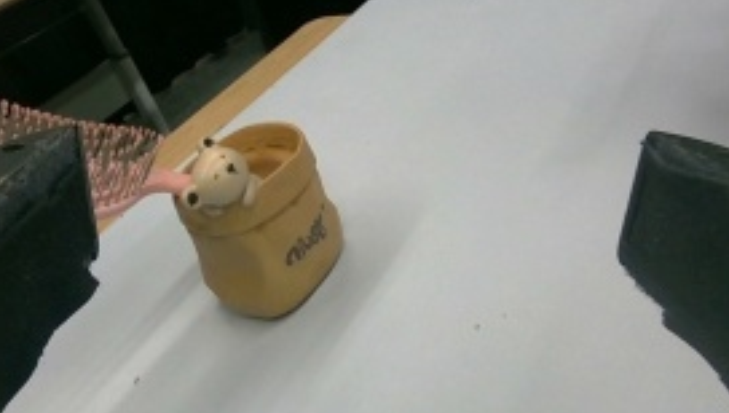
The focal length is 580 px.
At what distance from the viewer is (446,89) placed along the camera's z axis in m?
0.46

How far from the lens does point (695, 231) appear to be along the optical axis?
0.269 feet

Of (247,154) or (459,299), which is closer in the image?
(459,299)

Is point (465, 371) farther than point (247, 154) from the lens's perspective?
No

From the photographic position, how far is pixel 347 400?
26.6cm

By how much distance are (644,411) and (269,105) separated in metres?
0.40

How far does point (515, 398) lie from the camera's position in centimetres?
24.7

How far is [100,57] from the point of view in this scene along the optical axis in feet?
5.95

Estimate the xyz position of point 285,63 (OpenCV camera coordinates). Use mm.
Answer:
(-92, -165, 658)

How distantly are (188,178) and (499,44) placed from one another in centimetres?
31.6

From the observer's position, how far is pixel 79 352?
33.6 centimetres

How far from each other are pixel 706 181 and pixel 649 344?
7.71 inches

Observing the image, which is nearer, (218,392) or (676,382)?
(676,382)

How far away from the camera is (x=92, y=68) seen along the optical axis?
1.79 m

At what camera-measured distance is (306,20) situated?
5.149 feet

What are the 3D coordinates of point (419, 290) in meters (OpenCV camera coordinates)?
(0.027, 0.043, 0.306)

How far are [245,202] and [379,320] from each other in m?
0.09

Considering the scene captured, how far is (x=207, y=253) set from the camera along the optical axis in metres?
0.30

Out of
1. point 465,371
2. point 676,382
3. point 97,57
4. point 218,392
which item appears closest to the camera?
point 676,382

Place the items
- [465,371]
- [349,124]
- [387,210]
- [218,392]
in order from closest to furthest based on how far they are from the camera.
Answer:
[465,371], [218,392], [387,210], [349,124]

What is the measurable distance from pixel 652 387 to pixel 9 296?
0.771ft

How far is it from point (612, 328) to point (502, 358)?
0.05 metres

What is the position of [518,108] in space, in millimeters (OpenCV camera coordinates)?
(106, -69, 412)
